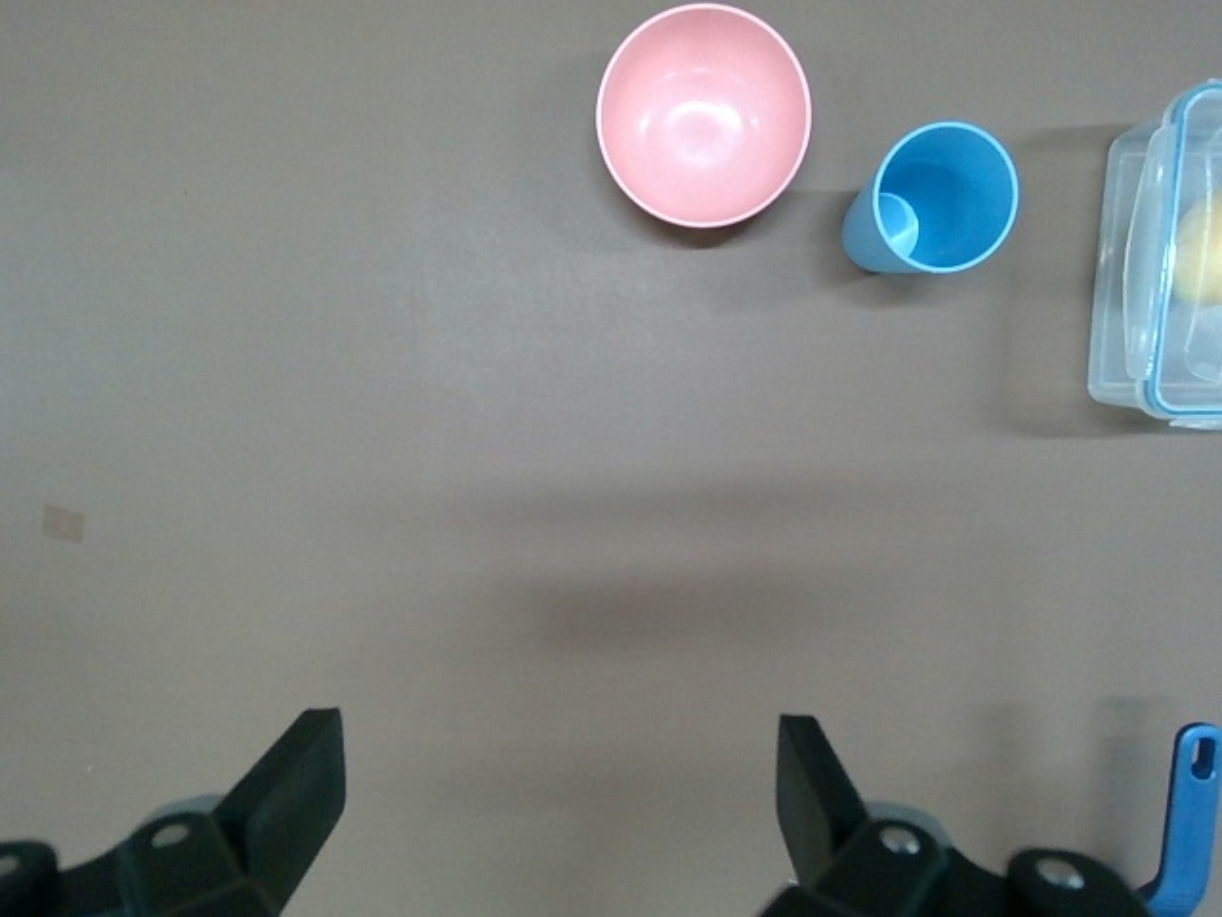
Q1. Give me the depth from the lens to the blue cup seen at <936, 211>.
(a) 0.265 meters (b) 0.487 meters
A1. (b)

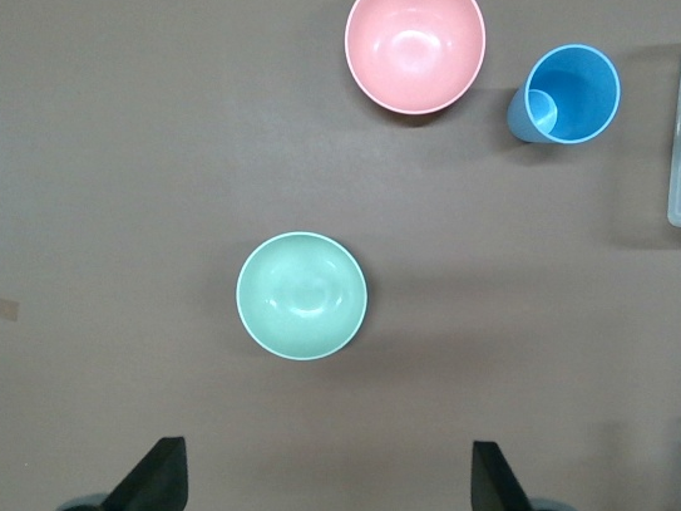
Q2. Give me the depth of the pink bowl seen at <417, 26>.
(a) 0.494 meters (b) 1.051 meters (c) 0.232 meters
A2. (a)

